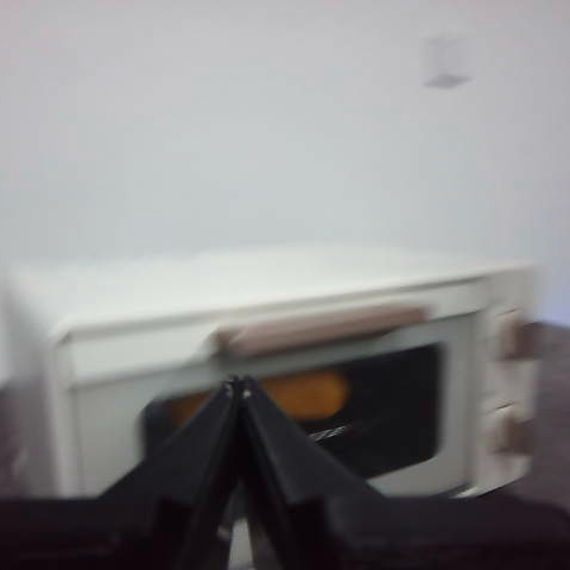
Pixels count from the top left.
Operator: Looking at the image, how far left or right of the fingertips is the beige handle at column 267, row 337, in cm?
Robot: I'd say 1.4 centimetres to the right.
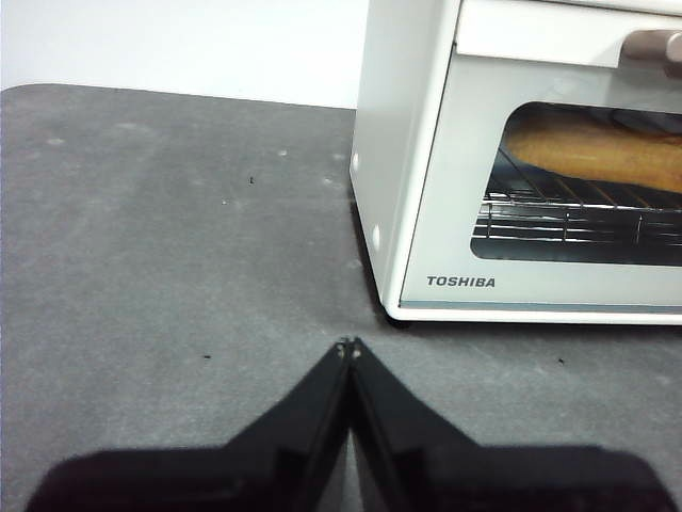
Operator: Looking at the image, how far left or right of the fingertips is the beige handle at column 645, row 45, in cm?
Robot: I'd say 12.2 centimetres to the right.
